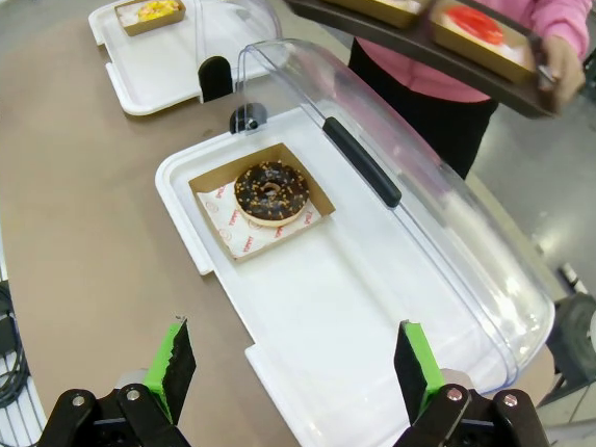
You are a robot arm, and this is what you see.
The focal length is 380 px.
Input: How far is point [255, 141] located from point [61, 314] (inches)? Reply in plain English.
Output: Measured in 3D, the distance from point [255, 141] to point [61, 314] is 13.9 inches.
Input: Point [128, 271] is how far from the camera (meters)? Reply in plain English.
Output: Point [128, 271] lies at roughly 0.433 meters from the camera.
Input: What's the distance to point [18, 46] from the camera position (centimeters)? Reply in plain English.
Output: Point [18, 46] is at a depth of 67.3 centimeters.
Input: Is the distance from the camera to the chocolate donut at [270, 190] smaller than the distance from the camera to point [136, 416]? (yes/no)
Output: No
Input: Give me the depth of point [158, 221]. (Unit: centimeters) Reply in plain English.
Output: Point [158, 221] appears at a camera distance of 47.1 centimeters.
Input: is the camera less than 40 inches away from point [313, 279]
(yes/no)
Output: Yes
